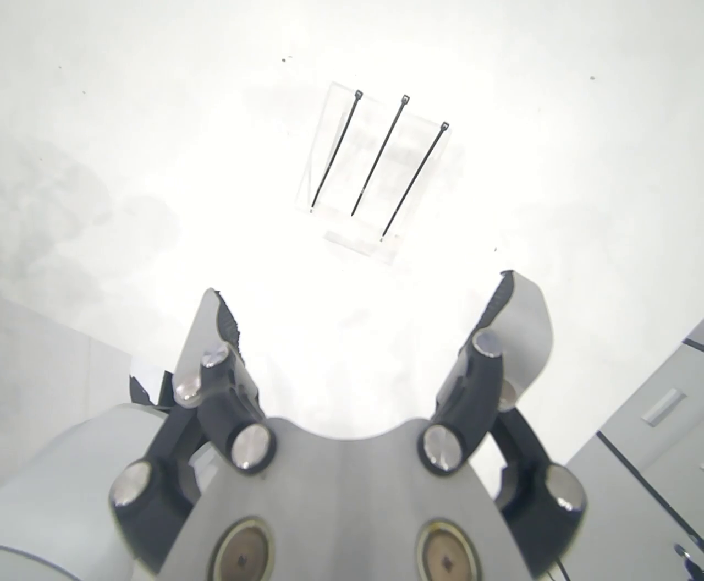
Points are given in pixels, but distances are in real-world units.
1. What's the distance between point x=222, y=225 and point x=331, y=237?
11.4 cm
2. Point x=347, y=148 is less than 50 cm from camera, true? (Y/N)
Y
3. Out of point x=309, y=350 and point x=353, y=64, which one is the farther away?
point x=309, y=350
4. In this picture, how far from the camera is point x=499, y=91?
19.4 cm
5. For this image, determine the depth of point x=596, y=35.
17.6 cm
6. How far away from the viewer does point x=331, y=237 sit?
24.1 cm
